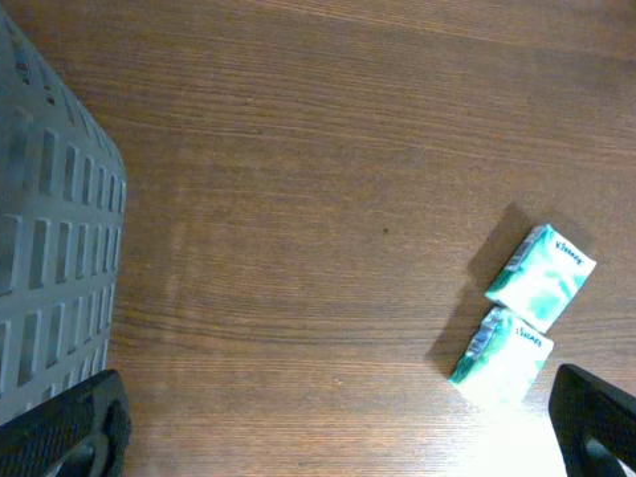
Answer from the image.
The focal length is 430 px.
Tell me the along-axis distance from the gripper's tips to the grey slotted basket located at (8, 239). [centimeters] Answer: Looks like 5.9 cm.
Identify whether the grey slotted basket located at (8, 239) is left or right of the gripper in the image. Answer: That's left.
